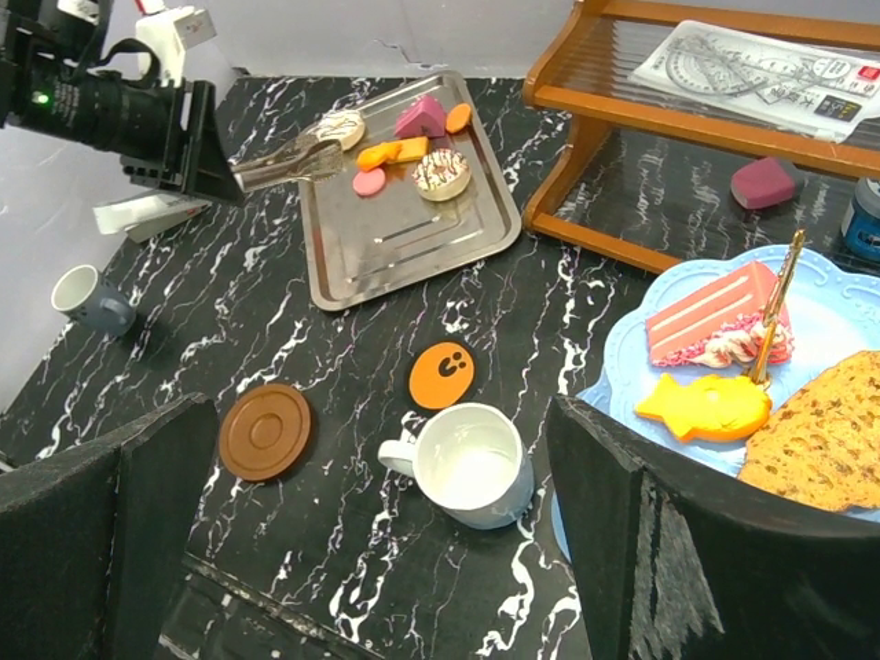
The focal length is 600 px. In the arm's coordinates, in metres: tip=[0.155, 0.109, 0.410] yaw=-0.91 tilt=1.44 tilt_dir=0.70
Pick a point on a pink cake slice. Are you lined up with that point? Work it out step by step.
Pink cake slice: at (715, 314)
Where the gripper would land if it went straight down: (570, 611)
Error right in the image ≈ 0.120 m
Error up in the image ≈ 0.108 m
Image right, in the arm's axes = (cos(yaw), sin(yaw)) = (cos(-0.91), sin(-0.91)) = (0.614, -0.790)
Image up, in the arm's axes = (-sin(yaw), cos(yaw)) = (0.790, 0.614)
Move = error right × image right + error up × image up = 0.120 × (0.614, -0.790) + 0.108 × (0.790, 0.614) = (0.159, -0.028) m
Target = tip + move = (0.155, 0.109) + (0.159, -0.028) = (0.314, 0.081) m
Length of the move = √(0.159² + (-0.028)²) = 0.161 m
Lined up (within 0.02 m)? 0.161 ≥ 0.02, so no
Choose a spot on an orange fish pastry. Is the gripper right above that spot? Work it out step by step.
Orange fish pastry: at (704, 409)
Where the gripper would land if it went straight down: (570, 611)
Error right in the image ≈ 0.103 m
Error up in the image ≈ 0.063 m
Image right, in the arm's axes = (cos(yaw), sin(yaw)) = (cos(-0.91), sin(-0.91)) = (0.614, -0.790)
Image up, in the arm's axes = (-sin(yaw), cos(yaw)) = (0.790, 0.614)
Move = error right × image right + error up × image up = 0.103 × (0.614, -0.790) + 0.063 × (0.790, 0.614) = (0.113, -0.043) m
Target = tip + move = (0.155, 0.109) + (0.113, -0.043) = (0.268, 0.066) m
Length of the move = √(0.113² + (-0.043)²) = 0.121 m
Lined up (within 0.02 m)? 0.121 ≥ 0.02, so no
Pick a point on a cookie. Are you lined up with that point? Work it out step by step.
Cookie: at (862, 429)
Where the gripper would land if it went straight down: (570, 611)
Error right in the image ≈ 0.161 m
Error up in the image ≈ 0.037 m
Image right, in the arm's axes = (cos(yaw), sin(yaw)) = (cos(-0.91), sin(-0.91)) = (0.614, -0.790)
Image up, in the arm's axes = (-sin(yaw), cos(yaw)) = (0.790, 0.614)
Move = error right × image right + error up × image up = 0.161 × (0.614, -0.790) + 0.037 × (0.790, 0.614) = (0.128, -0.104) m
Target = tip + move = (0.155, 0.109) + (0.128, -0.104) = (0.283, 0.005) m
Length of the move = √(0.128² + (-0.104)²) = 0.165 m
Lined up (within 0.02 m)? 0.165 ≥ 0.02, so no
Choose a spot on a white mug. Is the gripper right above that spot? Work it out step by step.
White mug: at (470, 468)
Where the gripper would land if it went straight down: (570, 611)
Error right in the image ≈ -0.061 m
Error up in the image ≈ 0.112 m
Image right, in the arm's axes = (cos(yaw), sin(yaw)) = (cos(-0.91), sin(-0.91)) = (0.614, -0.790)
Image up, in the arm's axes = (-sin(yaw), cos(yaw)) = (0.790, 0.614)
Move = error right × image right + error up × image up = -0.061 × (0.614, -0.790) + 0.112 × (0.790, 0.614) = (0.051, 0.117) m
Target = tip + move = (0.155, 0.109) + (0.051, 0.117) = (0.206, 0.226) m
Length of the move = √(0.051² + 0.117²) = 0.128 m
Lined up (within 0.02 m)? 0.128 ≥ 0.02, so no
